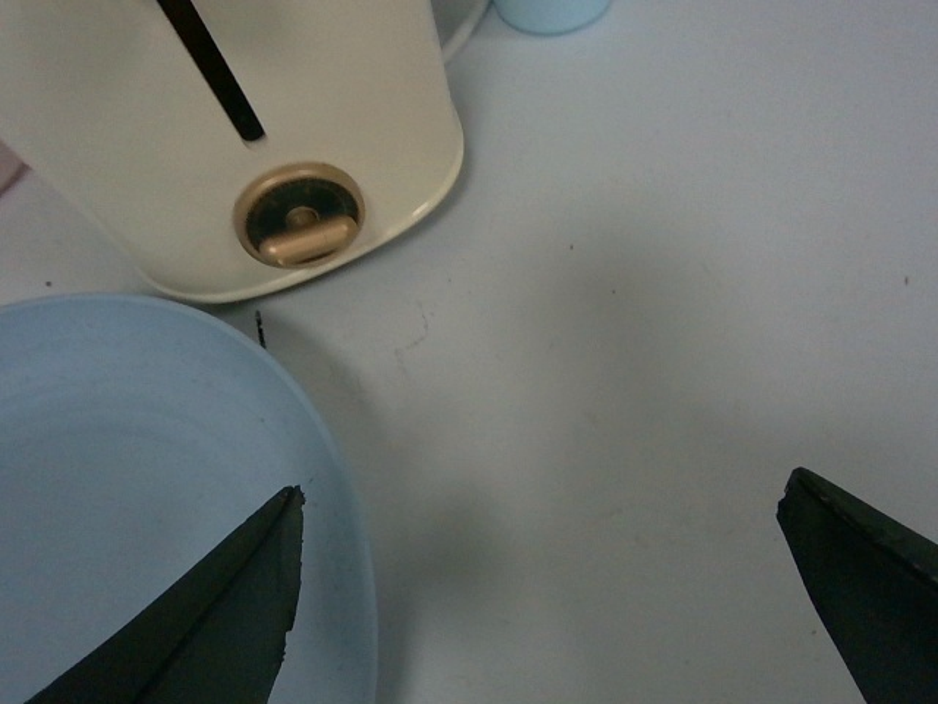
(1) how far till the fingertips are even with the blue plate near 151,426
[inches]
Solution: Around 3.2 in forward.
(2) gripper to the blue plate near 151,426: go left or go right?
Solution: The answer is left.
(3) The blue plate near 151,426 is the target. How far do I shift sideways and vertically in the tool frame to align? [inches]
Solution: You'd move 4.6 in left and 1.9 in down.
